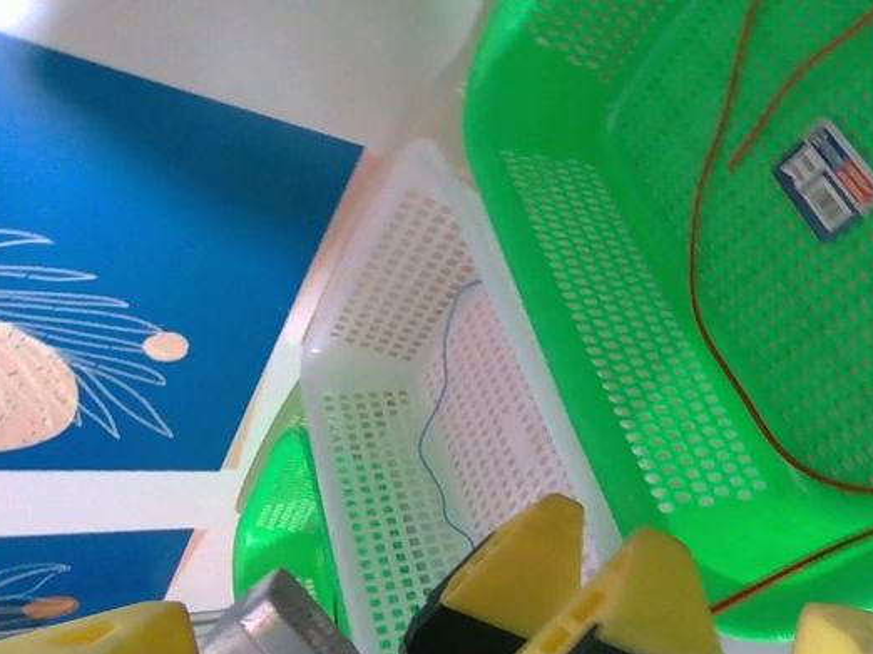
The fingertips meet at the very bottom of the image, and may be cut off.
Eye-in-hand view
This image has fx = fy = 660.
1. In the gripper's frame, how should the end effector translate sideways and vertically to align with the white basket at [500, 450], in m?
Right by 0.007 metres and down by 0.191 metres
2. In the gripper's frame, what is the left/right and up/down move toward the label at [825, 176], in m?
Right by 0.161 metres and up by 0.028 metres
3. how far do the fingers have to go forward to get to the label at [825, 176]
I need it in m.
About 0.264 metres
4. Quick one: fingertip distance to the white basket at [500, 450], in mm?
About 415 millimetres
